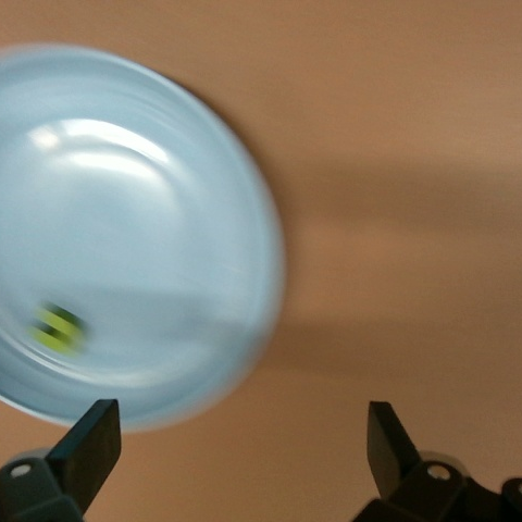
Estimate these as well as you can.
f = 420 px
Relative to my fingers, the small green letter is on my left.
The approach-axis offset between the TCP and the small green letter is eight centimetres.
